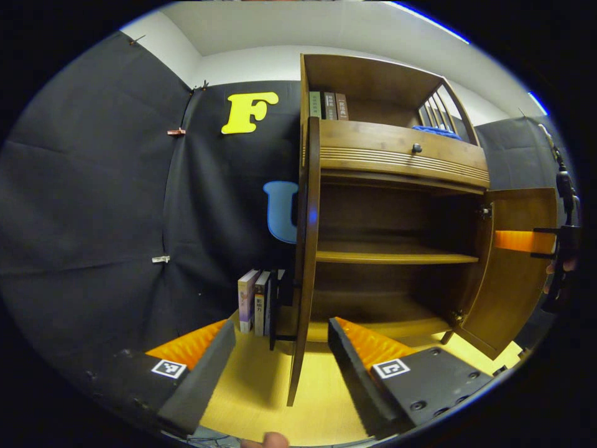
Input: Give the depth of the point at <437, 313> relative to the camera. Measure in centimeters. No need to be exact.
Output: Maybe 56 centimeters.
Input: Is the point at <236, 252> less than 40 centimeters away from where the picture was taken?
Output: No.
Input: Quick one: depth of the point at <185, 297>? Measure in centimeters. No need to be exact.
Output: 89 centimeters from the camera.
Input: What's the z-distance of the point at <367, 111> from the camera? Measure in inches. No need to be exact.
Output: It's 32 inches away.
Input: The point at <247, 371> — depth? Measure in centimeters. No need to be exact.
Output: It's 44 centimeters away.
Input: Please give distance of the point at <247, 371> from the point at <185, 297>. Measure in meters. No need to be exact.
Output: Close to 0.65 meters.
